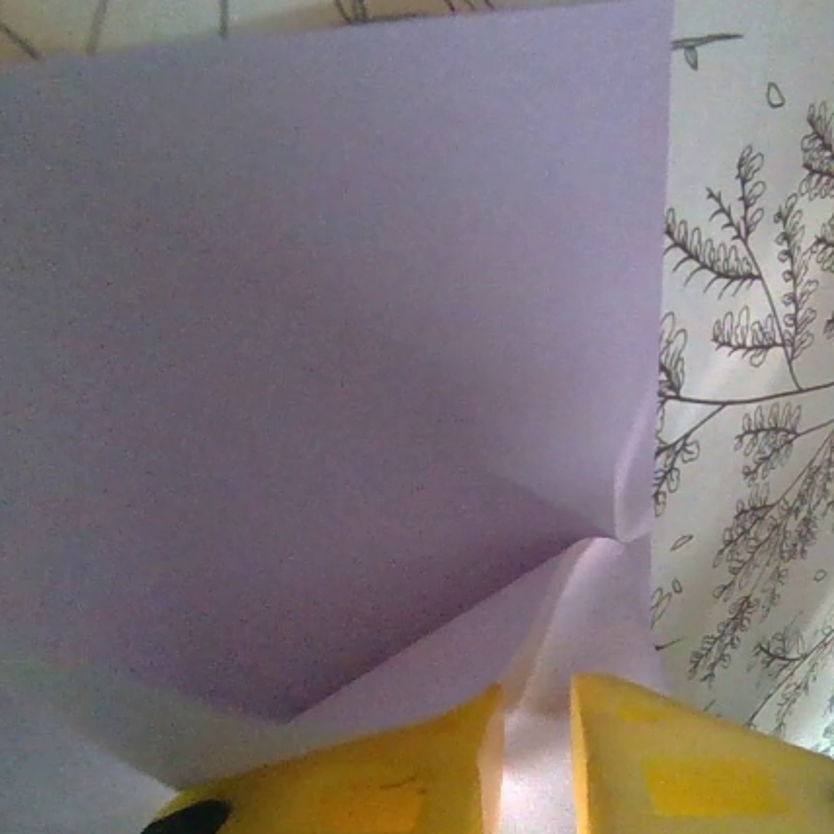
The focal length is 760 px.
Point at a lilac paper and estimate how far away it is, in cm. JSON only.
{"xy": [271, 345], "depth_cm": 5.8}
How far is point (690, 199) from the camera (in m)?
0.087
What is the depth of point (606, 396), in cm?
8.9
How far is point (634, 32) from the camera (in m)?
0.073
